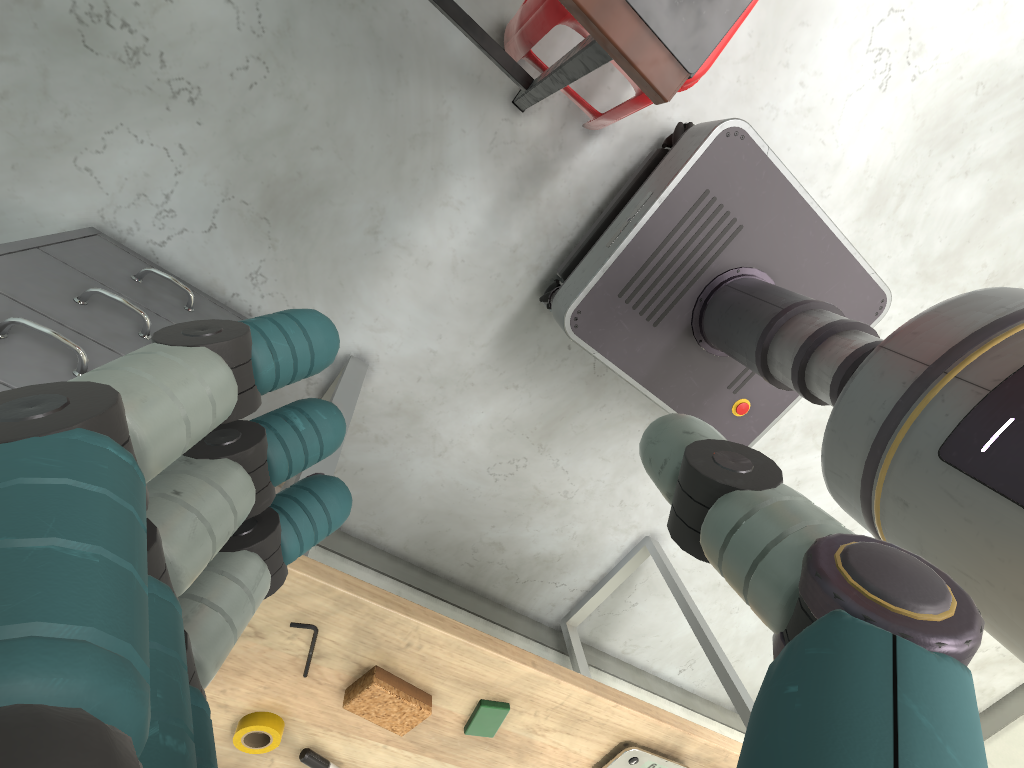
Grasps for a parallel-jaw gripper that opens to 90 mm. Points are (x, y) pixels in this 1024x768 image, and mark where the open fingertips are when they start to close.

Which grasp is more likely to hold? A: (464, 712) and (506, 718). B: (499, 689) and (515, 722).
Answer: A

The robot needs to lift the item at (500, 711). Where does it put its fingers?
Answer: [[464, 705], [506, 723]]

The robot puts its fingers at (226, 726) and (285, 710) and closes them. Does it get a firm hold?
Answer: No

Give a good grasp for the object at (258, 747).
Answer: [[229, 725], [291, 730]]

